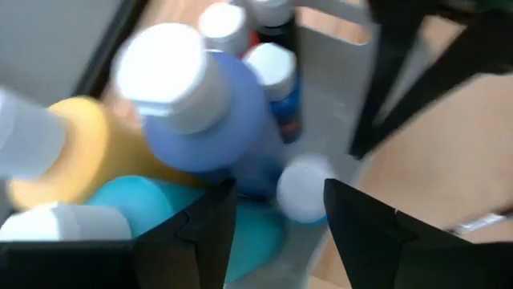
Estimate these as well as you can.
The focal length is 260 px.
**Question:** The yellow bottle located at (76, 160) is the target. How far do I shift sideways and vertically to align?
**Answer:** Left: 73 mm, up: 20 mm

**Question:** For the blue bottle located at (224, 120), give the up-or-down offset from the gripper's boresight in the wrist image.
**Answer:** Up: 34 mm

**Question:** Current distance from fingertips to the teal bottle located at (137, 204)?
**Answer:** 56 mm

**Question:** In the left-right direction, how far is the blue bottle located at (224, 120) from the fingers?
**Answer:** Left: 21 mm

